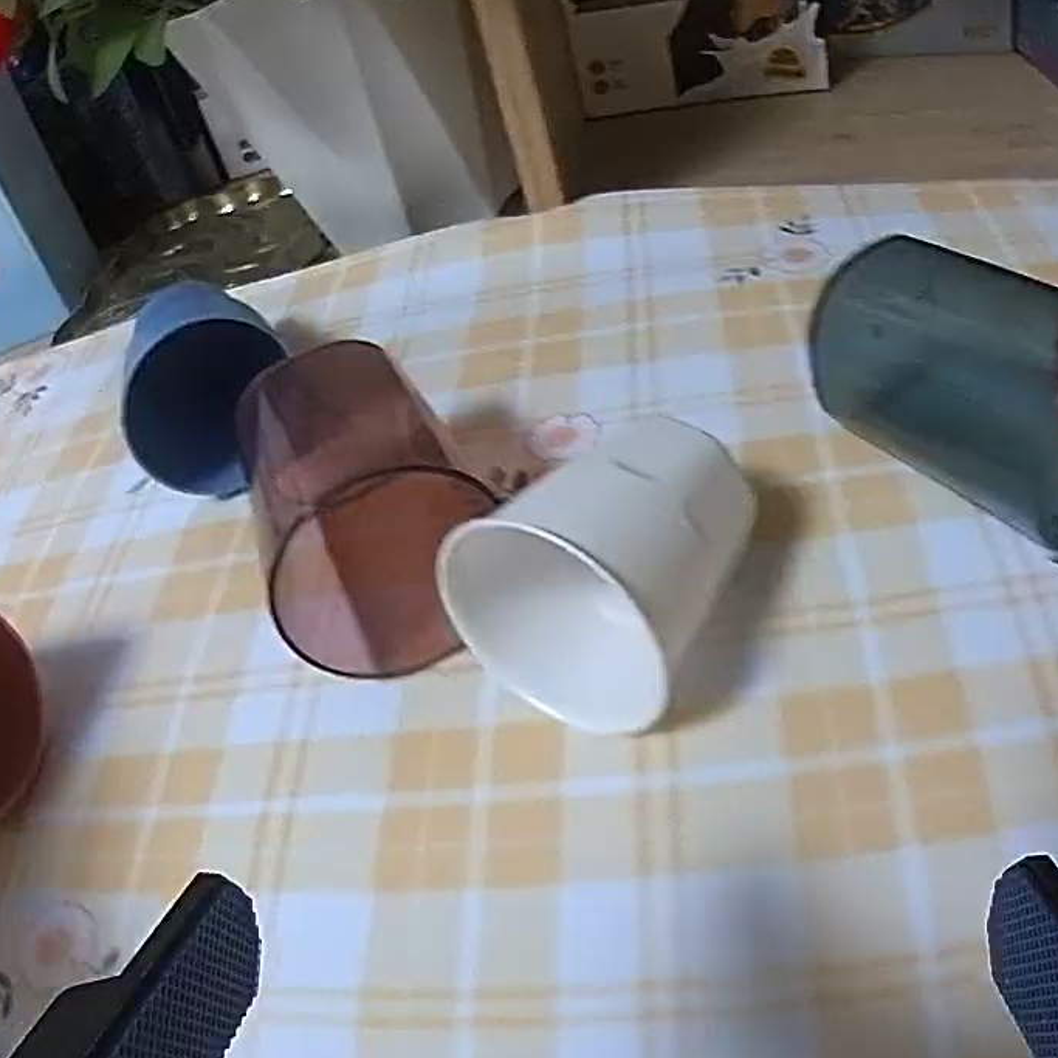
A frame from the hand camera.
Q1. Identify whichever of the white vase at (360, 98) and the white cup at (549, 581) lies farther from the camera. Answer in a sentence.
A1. Depth comparison of the white vase at (360, 98) and the white cup at (549, 581): the farther is the white vase.

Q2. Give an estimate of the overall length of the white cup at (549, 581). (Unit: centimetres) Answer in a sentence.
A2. The length of the white cup at (549, 581) is about 8.4 cm.

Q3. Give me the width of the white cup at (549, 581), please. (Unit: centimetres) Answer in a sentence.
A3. A grasp on the white cup at (549, 581) requires a jaw opening of about 5.5 cm.

